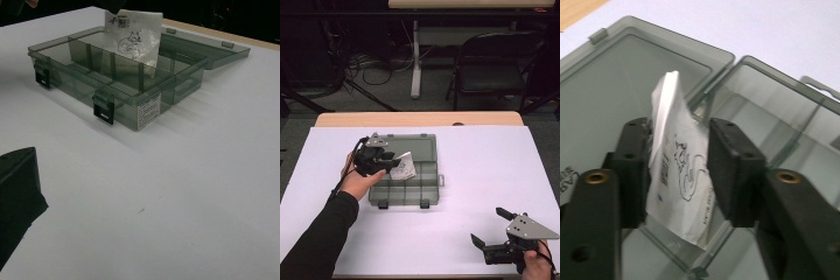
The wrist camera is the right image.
Measured from the camera, the farther of point (564, 22) and point (593, 79) is point (564, 22).
From the viewpoint of this photo, point (662, 20) is 27.8 centimeters away.
Relative to the camera, point (578, 127) sits at a depth of 19.5 centimeters.
